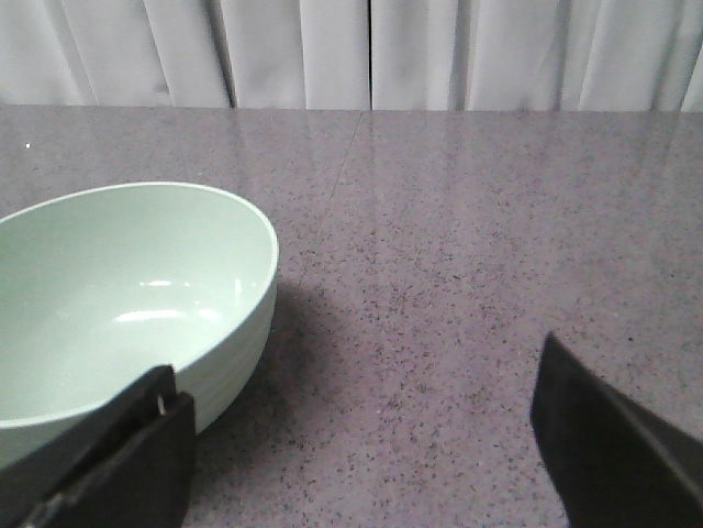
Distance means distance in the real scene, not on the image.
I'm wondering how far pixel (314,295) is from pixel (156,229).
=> Around 12.4 cm
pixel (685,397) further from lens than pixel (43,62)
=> No
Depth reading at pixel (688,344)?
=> Around 35.4 cm
